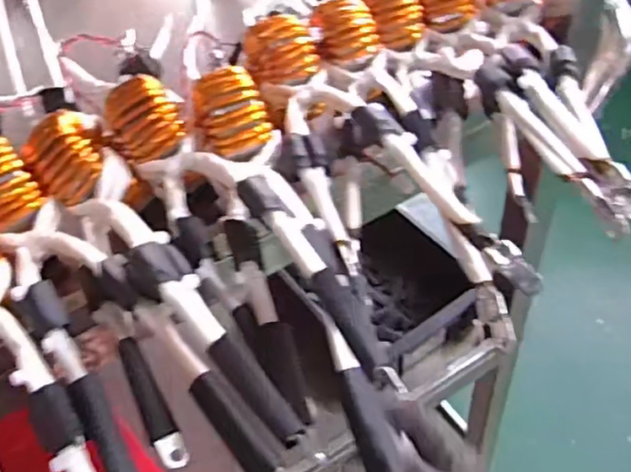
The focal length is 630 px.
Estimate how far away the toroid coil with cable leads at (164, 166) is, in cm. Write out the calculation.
Opposite edges: (155, 77), (282, 443)
Real size ≈ 22.0 cm
Size in pixels = √((282 − 155)² + (443 − 77)²) = 387 px
Depth = focal length × real size ÷ size in pixels = 630 × 22.0 ÷ 387 = 35.8 cm
